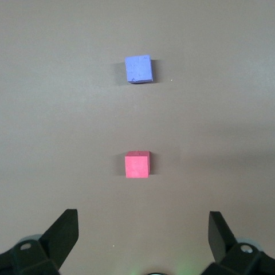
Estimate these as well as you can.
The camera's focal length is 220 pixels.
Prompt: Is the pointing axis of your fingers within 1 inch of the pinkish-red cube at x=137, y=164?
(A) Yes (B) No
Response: (B) No

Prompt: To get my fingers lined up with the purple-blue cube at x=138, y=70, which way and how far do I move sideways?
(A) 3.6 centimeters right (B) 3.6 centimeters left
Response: (B) 3.6 centimeters left

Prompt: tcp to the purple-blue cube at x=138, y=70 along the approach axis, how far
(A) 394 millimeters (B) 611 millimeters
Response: (A) 394 millimeters

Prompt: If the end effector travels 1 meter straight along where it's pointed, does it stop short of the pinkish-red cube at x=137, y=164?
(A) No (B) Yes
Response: (A) No

